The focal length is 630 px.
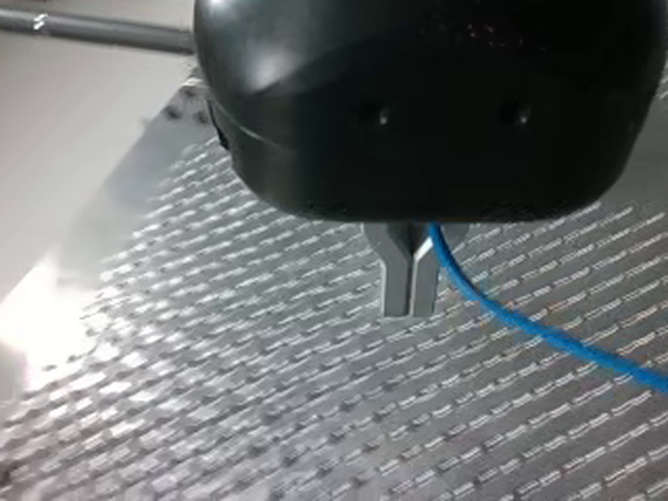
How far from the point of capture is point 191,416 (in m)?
0.369

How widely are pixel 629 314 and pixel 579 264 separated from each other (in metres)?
0.045

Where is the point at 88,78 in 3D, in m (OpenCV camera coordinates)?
(-0.245, -0.172, 0.654)

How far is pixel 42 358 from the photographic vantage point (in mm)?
412

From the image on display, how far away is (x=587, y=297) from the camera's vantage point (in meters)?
0.382

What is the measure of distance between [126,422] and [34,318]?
114 mm

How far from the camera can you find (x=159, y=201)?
49.0 centimetres

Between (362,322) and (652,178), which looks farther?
(652,178)

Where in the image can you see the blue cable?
(581, 349)

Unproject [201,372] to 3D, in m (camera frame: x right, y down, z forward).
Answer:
(-0.080, 0.074, 0.387)

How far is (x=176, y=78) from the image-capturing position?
63.4 cm

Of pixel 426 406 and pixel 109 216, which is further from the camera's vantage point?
pixel 109 216

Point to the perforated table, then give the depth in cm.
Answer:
(172, 416), 37.1 cm

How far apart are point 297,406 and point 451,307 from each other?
0.367 ft

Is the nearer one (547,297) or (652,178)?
(547,297)

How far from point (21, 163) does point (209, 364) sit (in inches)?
11.97

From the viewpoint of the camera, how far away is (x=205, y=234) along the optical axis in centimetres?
46.2

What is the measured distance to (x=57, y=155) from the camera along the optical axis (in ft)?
1.881

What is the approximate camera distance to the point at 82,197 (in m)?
0.529
